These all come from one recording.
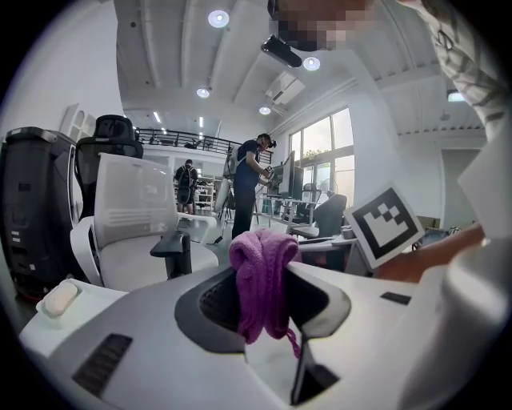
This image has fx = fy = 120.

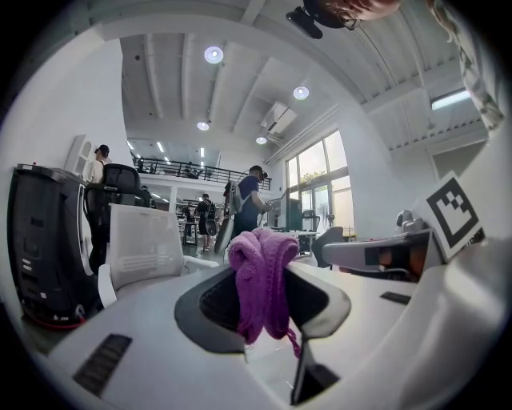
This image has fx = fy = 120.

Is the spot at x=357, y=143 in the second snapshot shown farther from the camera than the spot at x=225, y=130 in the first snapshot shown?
no
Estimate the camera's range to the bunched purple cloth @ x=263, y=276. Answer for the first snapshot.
~0.08 m
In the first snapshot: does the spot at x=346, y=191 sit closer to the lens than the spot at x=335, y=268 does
no
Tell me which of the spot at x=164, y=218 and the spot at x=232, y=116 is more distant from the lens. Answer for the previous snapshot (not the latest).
the spot at x=232, y=116
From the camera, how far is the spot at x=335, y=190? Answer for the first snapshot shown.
~3.77 m
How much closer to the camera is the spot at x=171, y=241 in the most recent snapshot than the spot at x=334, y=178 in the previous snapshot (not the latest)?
3.11 m
